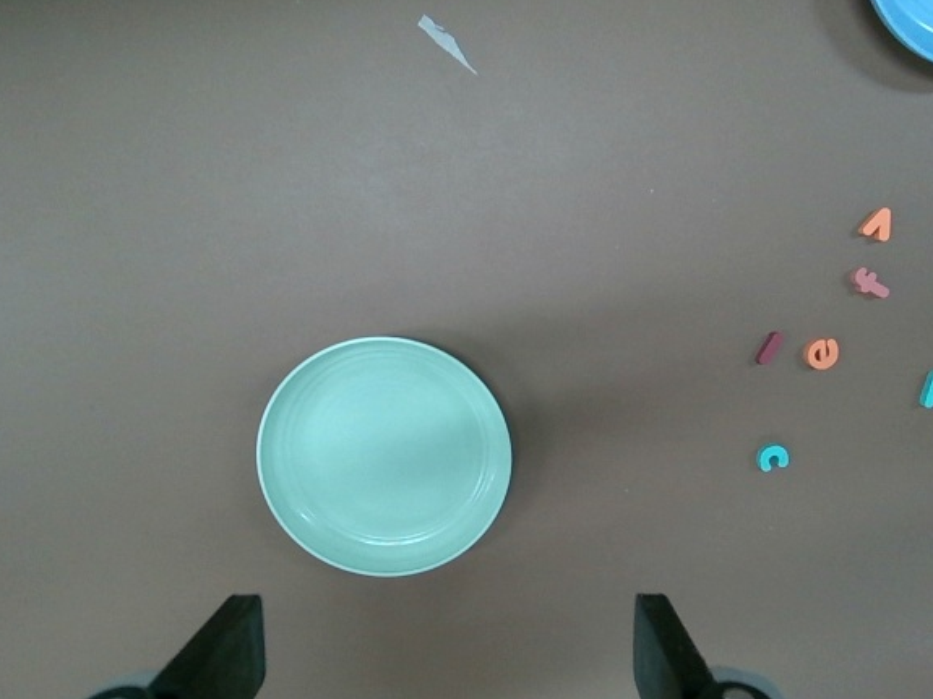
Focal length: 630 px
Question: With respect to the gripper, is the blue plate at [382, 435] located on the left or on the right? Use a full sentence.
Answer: From the hand's current position, the blue plate at [382, 435] is to the left.

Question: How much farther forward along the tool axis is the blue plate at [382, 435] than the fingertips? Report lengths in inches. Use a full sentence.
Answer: The remaining forward travel before the fingers are even with the blue plate at [382, 435] is 13.5 inches.

